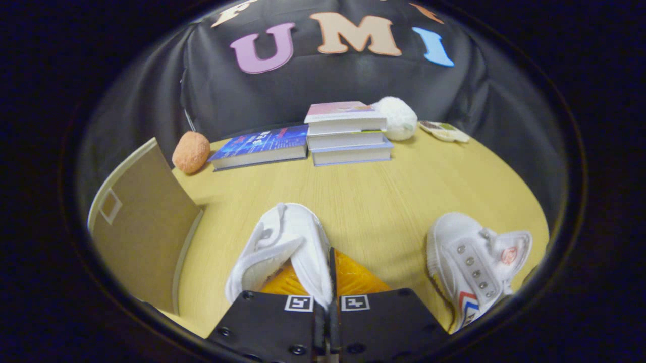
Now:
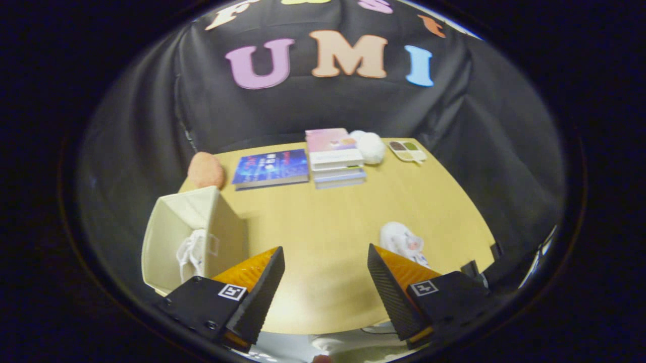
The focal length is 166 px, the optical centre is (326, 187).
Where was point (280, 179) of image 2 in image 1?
[266, 153]
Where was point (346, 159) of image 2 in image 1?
[359, 117]
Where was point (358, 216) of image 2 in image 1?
[381, 204]
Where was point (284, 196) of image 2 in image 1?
[266, 176]
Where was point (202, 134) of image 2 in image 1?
[205, 121]
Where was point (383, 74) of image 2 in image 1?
[398, 52]
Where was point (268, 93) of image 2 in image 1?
[273, 76]
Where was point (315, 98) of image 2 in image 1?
[325, 77]
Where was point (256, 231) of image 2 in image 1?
[210, 219]
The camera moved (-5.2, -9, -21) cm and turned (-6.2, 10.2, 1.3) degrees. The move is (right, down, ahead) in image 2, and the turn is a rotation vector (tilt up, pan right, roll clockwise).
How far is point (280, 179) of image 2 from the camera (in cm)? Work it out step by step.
In image 1: (266, 153)
Lens distortion: too large to triangulate
Depth by eye ~ 52.3 cm
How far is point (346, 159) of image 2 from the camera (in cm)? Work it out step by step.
In image 1: (359, 117)
Lens distortion: too large to triangulate
Depth by eye ~ 49.0 cm
